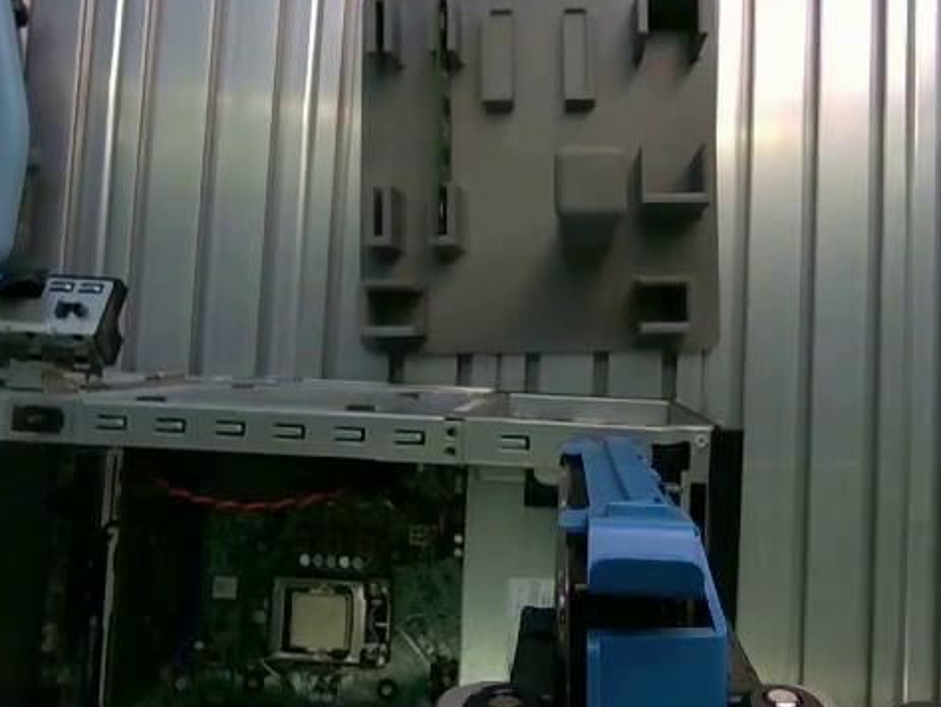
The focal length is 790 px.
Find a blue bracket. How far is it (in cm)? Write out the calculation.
Position in the image: (654, 680)
Endpoints: (590, 613), (718, 599)
Apparent size = √((718 - 590)² + (613 - 599)²) = 129 px
Actual size ≈ 1.9 cm
Distance = focal length × actual size / apparent size = 790 × 1.9 / 129 = 11.6 cm
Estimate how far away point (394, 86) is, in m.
0.46
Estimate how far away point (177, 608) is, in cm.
41.4
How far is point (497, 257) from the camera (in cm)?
45.2
